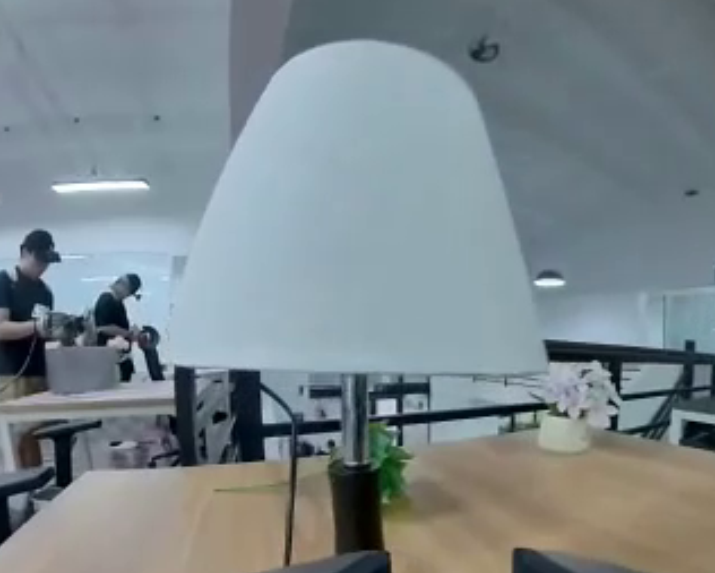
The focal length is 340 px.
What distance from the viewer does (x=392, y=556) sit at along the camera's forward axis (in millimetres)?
291

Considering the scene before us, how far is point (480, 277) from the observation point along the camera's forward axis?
14.3cm

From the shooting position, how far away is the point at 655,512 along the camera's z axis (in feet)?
0.89

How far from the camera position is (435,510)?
0.39 m

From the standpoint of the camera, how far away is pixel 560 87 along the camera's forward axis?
3220 mm

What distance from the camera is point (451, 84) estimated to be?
184mm

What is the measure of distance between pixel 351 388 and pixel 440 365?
9.5 cm

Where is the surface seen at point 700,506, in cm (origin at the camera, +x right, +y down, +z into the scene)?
(47.3, 28.6, 25.3)

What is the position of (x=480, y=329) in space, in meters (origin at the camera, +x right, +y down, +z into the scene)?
(0.049, 0.016, 0.132)

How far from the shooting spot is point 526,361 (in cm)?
13.8

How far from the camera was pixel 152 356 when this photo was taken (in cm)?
268.7

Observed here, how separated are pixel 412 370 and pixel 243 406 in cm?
84.2

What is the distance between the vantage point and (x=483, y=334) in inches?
5.19

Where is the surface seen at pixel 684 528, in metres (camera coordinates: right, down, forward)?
(0.390, 0.279, 0.219)
